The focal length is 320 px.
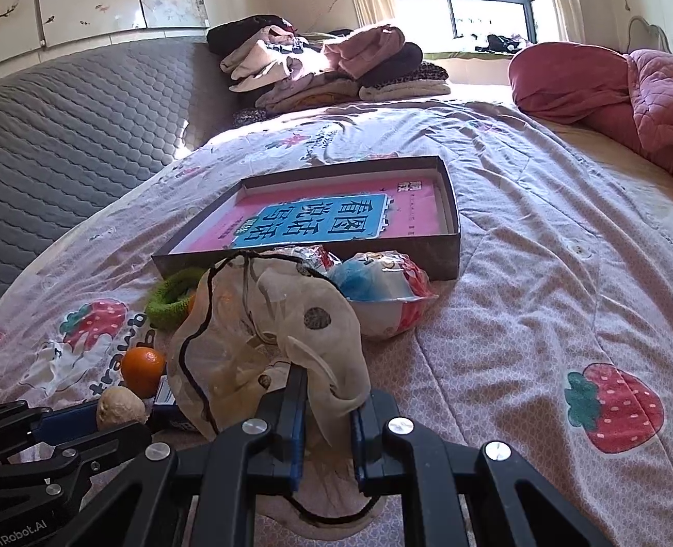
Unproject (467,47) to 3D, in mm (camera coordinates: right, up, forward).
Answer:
(1227, 2104, 2202)

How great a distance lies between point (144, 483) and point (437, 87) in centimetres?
138.6

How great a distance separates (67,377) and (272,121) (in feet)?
3.28

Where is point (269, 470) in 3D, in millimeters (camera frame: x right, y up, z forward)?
(-16, -46, 63)

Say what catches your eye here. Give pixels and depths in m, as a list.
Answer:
- drawstring pouch (270, 335): 0.110 m
- open box (450, 252): 0.220 m
- wrapped balls (383, 294): 0.161 m

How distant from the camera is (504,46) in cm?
203.9

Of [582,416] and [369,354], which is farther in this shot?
[369,354]

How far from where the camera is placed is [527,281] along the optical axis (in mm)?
208

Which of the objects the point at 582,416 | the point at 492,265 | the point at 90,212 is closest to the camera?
the point at 582,416

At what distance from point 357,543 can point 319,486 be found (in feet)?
0.18

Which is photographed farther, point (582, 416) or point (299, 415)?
point (582, 416)

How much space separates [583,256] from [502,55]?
288.5cm

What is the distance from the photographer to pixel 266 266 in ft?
0.40

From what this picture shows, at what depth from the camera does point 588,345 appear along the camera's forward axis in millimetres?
147

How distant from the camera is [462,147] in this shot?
1.597 feet

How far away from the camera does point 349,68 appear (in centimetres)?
109.2

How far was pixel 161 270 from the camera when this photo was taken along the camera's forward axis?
0.30 meters

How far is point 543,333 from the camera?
0.537 feet
